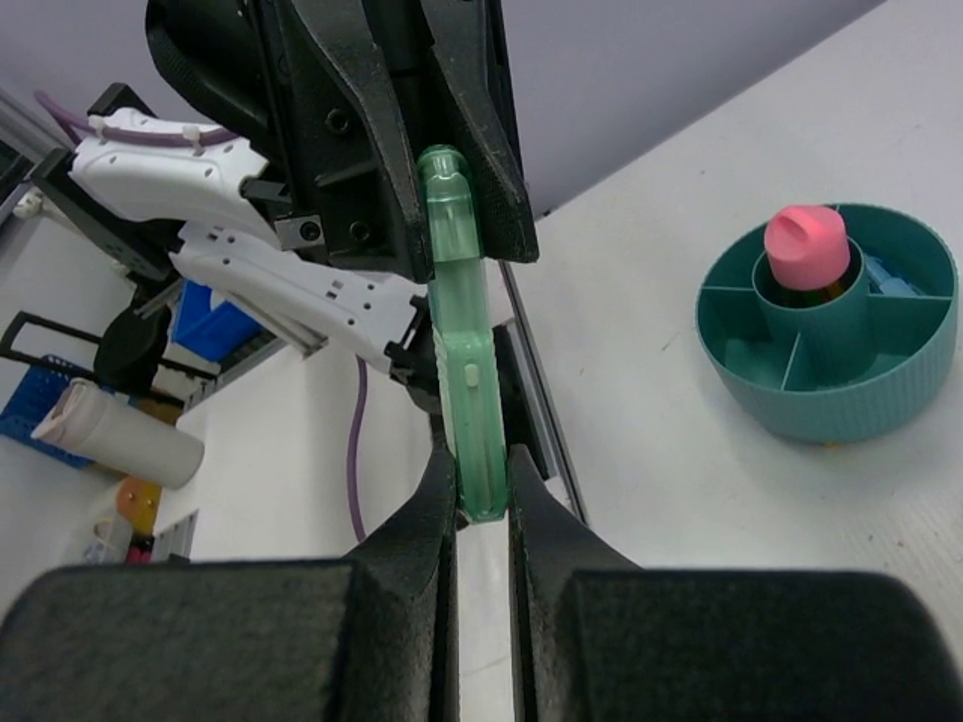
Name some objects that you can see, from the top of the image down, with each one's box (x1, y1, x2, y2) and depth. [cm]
1. teal round organizer: [697, 205, 958, 442]; 38.4 cm
2. pink bottle cap: [764, 206, 850, 290]; 32.4 cm
3. blue plastic bin: [173, 280, 260, 363]; 105.1 cm
4. blue plastic bin: [0, 355, 90, 468]; 220.4 cm
5. white cylindrical container: [32, 379, 203, 489]; 72.6 cm

